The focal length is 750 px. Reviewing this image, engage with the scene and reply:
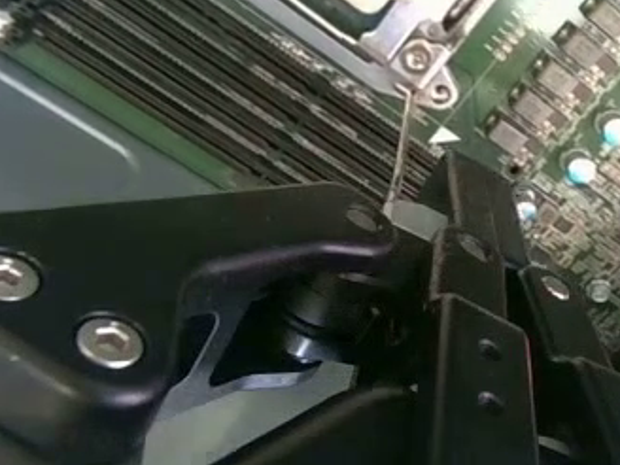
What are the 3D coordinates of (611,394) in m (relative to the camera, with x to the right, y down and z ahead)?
(0.038, 0.021, 0.091)

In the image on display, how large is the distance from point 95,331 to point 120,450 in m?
0.011

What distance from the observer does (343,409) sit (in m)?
0.083

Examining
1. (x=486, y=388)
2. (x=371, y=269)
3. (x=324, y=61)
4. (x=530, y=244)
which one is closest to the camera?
(x=486, y=388)

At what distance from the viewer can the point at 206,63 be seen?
212 millimetres

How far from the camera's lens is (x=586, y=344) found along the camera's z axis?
0.354ft

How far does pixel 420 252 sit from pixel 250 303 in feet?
0.112

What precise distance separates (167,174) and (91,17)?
47 mm

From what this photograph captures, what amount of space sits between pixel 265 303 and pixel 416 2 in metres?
0.114

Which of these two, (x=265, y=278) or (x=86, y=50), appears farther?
(x=86, y=50)

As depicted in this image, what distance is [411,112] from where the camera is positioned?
21.4 cm

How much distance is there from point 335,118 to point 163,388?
0.153 meters

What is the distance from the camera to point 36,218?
0.085 metres

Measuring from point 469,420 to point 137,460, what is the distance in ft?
0.110

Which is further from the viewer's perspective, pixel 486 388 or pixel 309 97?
pixel 309 97

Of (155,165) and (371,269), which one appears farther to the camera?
(155,165)

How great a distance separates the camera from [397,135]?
21.6 centimetres

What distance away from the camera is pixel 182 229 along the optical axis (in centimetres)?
9.3

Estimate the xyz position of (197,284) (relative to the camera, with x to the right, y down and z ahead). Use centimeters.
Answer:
(-1.3, 0.6, 8.8)

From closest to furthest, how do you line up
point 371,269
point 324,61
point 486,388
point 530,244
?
point 486,388
point 371,269
point 324,61
point 530,244

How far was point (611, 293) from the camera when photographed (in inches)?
9.28

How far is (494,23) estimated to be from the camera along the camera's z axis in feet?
0.651

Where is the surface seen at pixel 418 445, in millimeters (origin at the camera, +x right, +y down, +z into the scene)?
(11, 22, 75)
